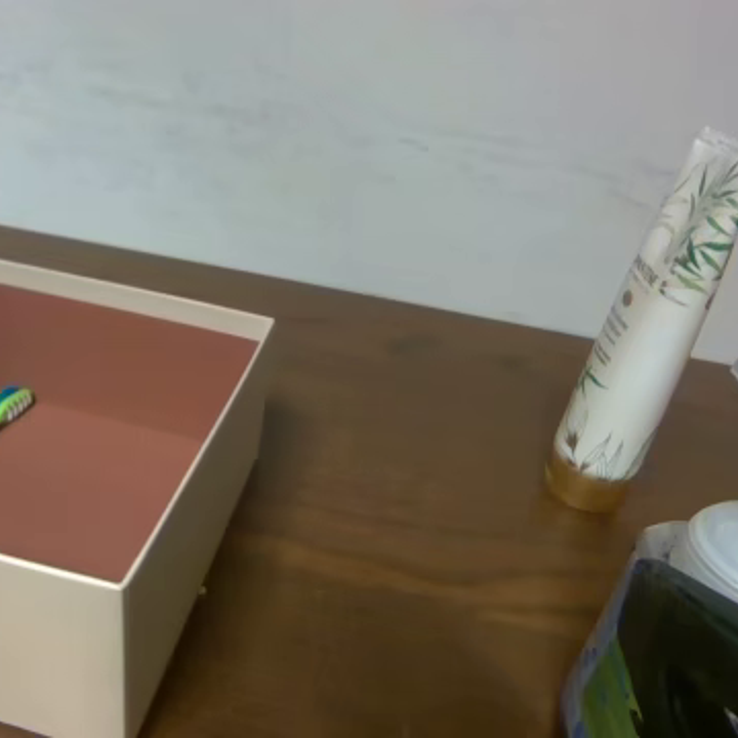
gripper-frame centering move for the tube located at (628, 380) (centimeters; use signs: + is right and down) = (16.9, 7.5)
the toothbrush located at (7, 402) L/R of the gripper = left
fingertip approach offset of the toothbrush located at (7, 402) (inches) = 10.7
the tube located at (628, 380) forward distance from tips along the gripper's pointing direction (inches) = 9.1
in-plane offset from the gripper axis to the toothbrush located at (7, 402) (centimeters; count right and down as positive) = (-16.9, 11.0)
